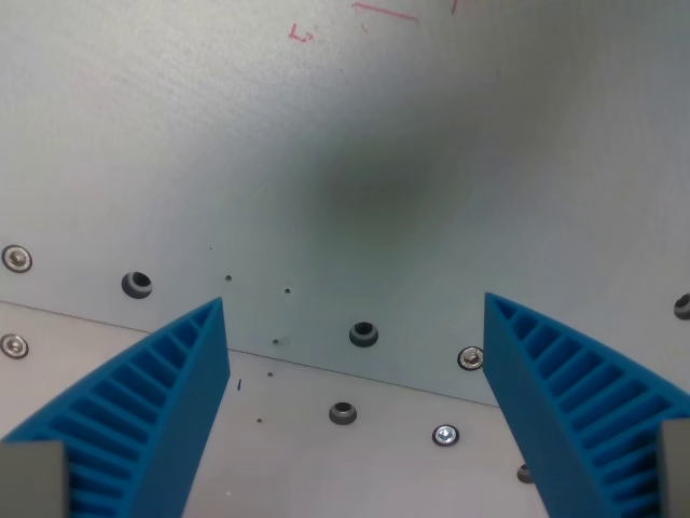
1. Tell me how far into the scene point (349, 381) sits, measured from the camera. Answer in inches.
It's roughly 16.8in from the lens.
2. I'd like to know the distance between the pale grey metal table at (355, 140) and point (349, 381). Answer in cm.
Approximately 15.9cm.
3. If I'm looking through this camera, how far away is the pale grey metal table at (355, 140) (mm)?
It's roughly 355mm from the lens.
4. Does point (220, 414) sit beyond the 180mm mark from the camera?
yep
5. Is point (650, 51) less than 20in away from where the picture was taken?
yep
